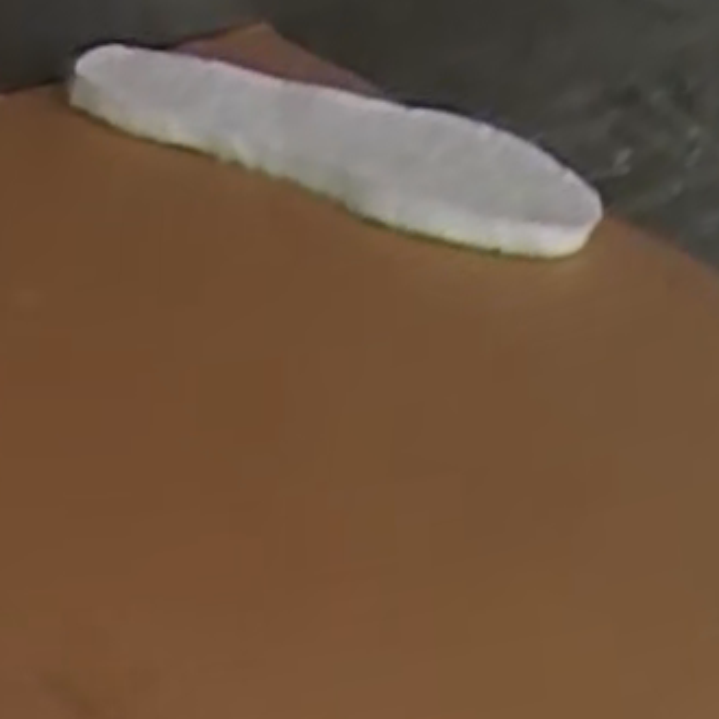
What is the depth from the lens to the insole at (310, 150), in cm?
73.1
